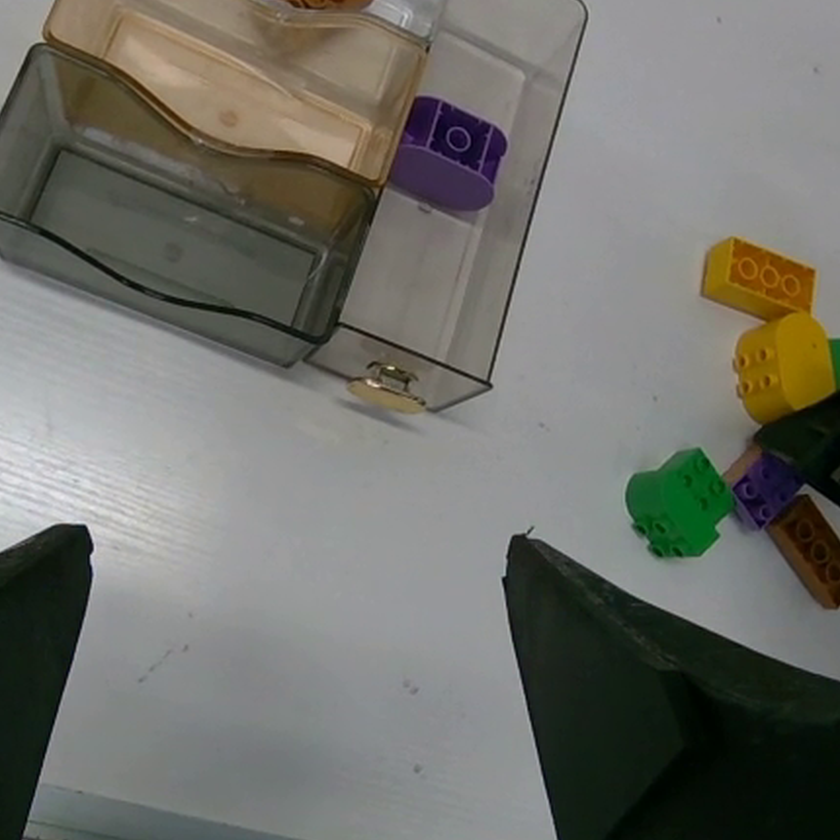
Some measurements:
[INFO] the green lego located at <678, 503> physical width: 5.8 cm
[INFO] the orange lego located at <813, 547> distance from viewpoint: 45.9 cm
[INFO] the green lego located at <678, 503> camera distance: 41.1 cm
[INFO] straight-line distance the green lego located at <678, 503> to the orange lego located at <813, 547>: 11.9 cm
